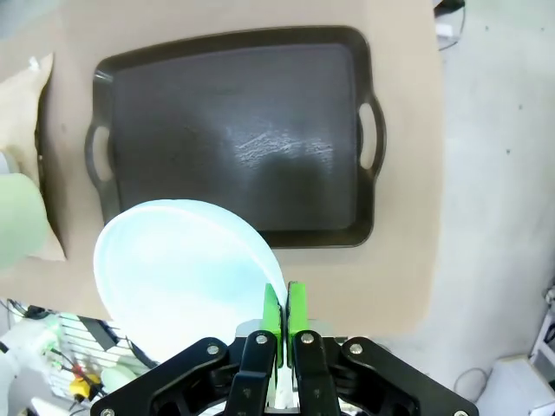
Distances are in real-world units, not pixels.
Tell me how far it is between the point at 191,243 and the point at 399,60. No need to be exact.
Answer:
Approximately 370 mm
farther from camera: the point at 191,243 or the point at 399,60?
Answer:
The point at 399,60
In this picture, how far from the camera is the point at 307,204? No need to be exact.
Answer:
Approximately 425 mm
What distance separates the point at 21,106 from the camera? No need to be exact.
Answer:
Approximately 414 mm
